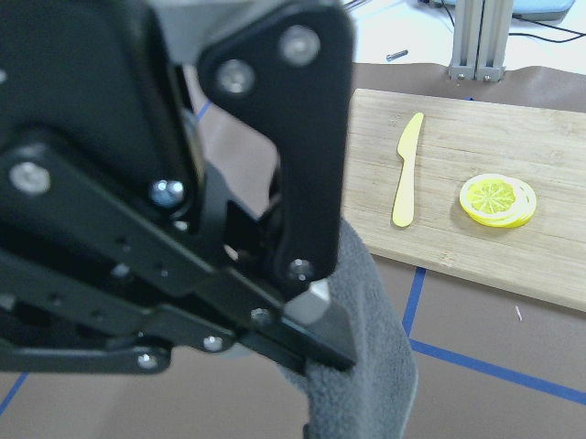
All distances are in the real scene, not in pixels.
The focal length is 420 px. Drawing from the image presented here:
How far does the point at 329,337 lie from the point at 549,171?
432mm

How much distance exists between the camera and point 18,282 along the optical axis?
8.8 centimetres

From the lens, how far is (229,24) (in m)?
0.068

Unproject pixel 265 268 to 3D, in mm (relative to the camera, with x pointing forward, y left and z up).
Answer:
(109, 7, -13)

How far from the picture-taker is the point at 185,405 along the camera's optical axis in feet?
1.419

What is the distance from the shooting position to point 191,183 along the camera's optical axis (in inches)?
3.48

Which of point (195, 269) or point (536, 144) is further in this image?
point (536, 144)

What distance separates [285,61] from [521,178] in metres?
0.464

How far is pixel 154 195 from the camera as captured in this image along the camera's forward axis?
0.086m

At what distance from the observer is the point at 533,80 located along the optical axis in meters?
0.547

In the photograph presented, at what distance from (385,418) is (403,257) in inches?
12.03

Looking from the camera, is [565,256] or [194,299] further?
[565,256]

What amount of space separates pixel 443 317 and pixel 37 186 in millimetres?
404

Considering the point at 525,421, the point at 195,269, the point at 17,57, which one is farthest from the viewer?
the point at 525,421

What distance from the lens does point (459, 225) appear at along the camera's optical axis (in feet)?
1.476

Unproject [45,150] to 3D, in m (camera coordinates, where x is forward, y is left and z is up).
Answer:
(0.071, 0.042, 0.011)

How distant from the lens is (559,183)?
447 millimetres

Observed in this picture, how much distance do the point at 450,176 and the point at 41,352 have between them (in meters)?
0.458

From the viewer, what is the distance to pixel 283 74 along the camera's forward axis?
0.071m

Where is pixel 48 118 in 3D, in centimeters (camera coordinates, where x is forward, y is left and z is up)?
(7.3, 4.2, 1.7)

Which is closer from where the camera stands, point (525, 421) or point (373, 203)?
point (525, 421)

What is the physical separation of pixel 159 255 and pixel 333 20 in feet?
0.187

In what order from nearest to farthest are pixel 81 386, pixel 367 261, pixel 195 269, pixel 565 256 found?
1. pixel 195 269
2. pixel 367 261
3. pixel 565 256
4. pixel 81 386
